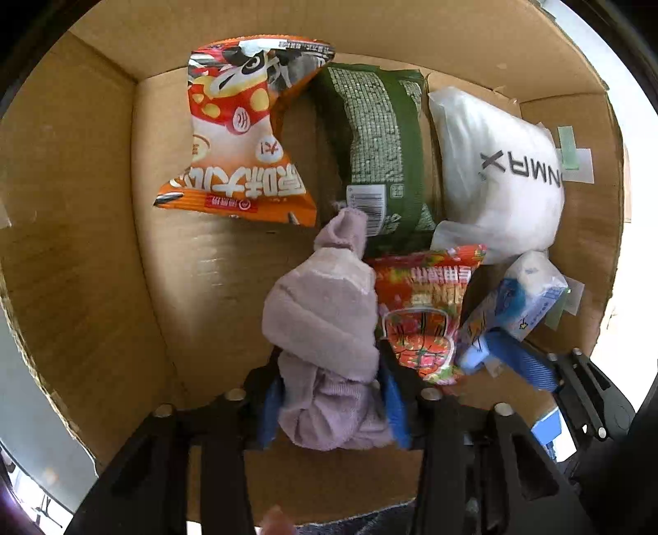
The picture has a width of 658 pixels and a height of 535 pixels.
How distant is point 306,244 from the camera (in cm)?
13.9

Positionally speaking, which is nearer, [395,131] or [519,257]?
[395,131]

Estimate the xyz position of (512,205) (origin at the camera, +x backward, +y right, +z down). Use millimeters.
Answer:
(-97, 91, -37)

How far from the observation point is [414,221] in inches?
4.33

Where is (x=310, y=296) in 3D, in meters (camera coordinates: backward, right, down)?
(-0.079, -0.006, 0.005)

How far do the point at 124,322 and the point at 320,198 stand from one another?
5.25 inches

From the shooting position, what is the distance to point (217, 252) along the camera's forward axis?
0.423ft

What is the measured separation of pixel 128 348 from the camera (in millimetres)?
107

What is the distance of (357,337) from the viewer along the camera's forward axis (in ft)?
0.278

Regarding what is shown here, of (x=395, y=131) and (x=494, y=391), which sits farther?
(x=494, y=391)

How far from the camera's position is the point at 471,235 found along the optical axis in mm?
113

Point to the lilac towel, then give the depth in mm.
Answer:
(325, 313), 81 mm

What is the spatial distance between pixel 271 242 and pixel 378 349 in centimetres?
8.0

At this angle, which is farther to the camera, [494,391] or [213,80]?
[494,391]

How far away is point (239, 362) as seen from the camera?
0.153 m

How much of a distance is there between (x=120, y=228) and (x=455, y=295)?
0.613 ft

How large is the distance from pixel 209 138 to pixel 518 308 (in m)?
0.174

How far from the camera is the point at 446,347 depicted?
0.125 metres
